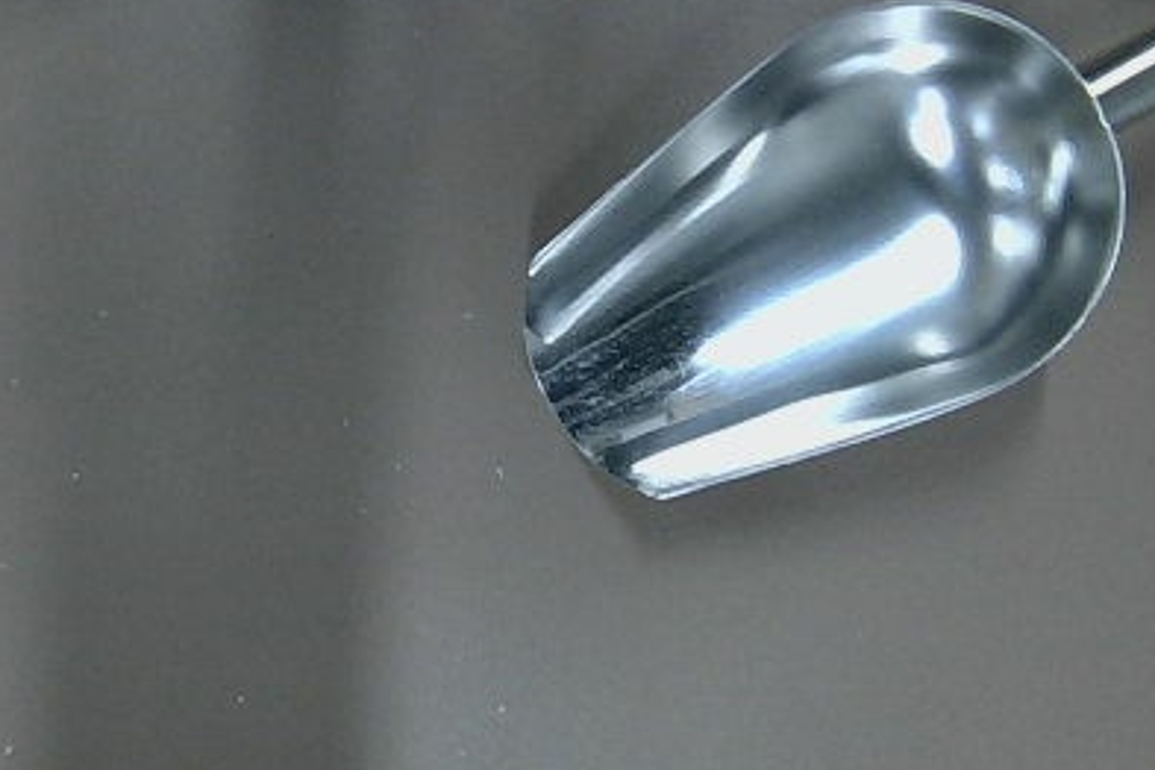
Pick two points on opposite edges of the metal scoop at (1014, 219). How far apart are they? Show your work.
Actual size ≈ 8.9 cm
Edge pixels: (931, 0), (1063, 346)
Apparent size = √((1063 − 931)² + (346 − 0)²) = 370 px
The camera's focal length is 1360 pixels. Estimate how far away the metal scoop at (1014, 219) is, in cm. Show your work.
Depth = focal length × actual size / apparent size = 1360 × 8.9 / 370 = 32.7 cm
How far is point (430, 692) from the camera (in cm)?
36.7
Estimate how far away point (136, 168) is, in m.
0.369
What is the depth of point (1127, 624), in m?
0.362
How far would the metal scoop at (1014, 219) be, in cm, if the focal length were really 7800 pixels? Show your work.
Depth = focal length × actual size / apparent size = 7800 × 8.9 / 370 = 187.6 cm
